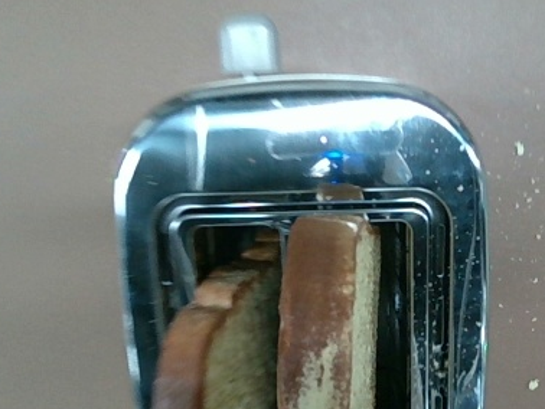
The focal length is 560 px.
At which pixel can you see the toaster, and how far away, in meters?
[306, 136], 0.215 meters

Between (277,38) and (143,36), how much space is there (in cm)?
9.0

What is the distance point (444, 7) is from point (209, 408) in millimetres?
301

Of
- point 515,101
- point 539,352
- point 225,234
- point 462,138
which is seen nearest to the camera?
point 462,138

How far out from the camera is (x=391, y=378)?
0.758ft

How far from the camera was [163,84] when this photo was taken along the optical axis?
40.1cm

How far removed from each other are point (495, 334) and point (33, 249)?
1.144 feet

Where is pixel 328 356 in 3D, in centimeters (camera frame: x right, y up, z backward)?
(1.4, -3.9, -14.2)

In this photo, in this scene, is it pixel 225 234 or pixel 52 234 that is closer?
pixel 225 234

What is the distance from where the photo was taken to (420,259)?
0.22 meters

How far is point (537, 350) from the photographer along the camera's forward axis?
40.1cm

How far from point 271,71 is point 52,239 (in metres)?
0.24

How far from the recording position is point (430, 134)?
0.686ft

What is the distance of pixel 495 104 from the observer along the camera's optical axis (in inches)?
14.79

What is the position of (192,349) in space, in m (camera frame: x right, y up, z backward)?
(-0.027, -0.051, -0.198)

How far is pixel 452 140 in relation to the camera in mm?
209

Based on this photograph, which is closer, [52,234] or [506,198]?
[506,198]

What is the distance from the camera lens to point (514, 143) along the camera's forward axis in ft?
1.24
